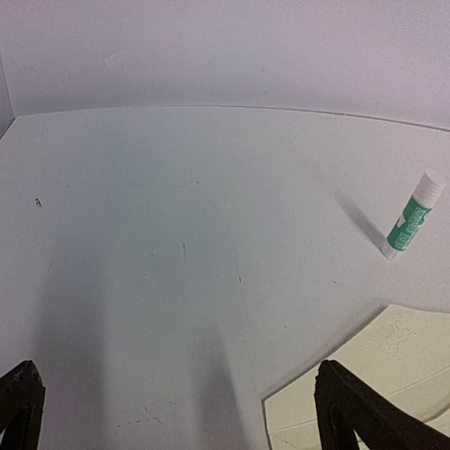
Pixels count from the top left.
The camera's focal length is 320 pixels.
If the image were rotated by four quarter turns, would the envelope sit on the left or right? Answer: right
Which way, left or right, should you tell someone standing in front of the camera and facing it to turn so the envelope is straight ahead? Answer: left
